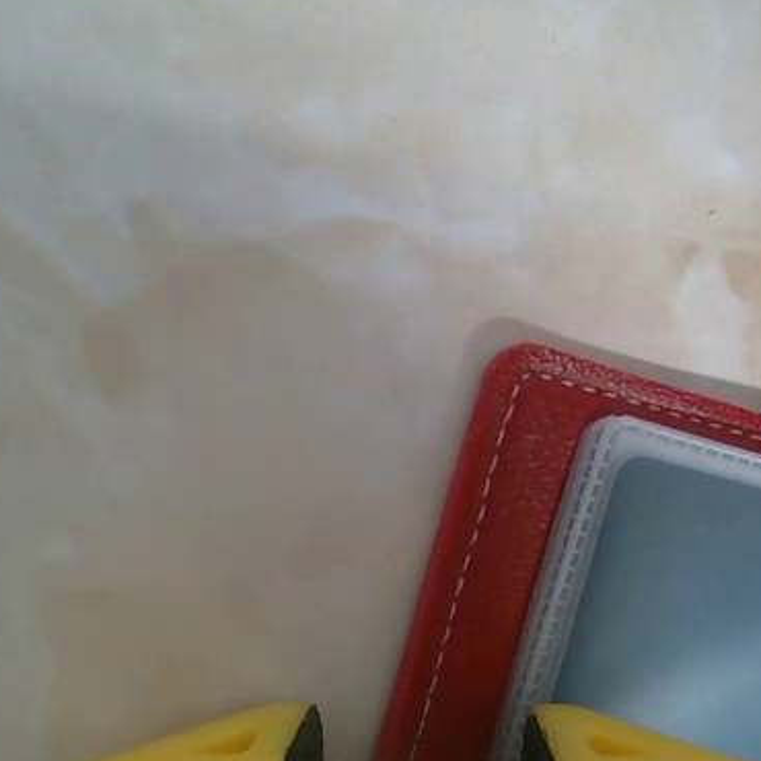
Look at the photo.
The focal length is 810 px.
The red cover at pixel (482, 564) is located 22 mm from the end effector's fingertips.
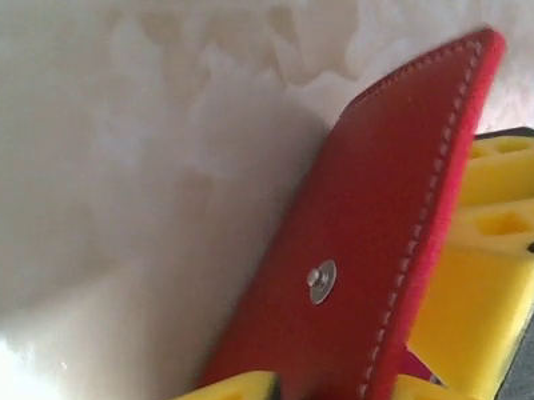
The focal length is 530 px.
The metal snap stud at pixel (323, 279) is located 25 mm from the end effector's fingertips.
